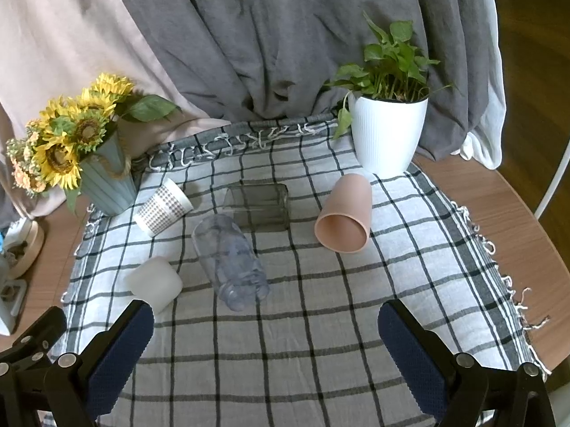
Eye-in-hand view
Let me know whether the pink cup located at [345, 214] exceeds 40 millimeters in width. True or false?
True.
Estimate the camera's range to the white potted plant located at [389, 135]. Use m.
I'd say 0.395 meters.
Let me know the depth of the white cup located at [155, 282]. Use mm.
It's about 332 millimeters away.
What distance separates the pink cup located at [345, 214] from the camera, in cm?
It's 33.0 centimeters away.
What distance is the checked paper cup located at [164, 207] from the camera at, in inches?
It's about 17.3 inches away.
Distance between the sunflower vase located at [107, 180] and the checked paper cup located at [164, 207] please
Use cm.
Looks like 14.9 centimeters.
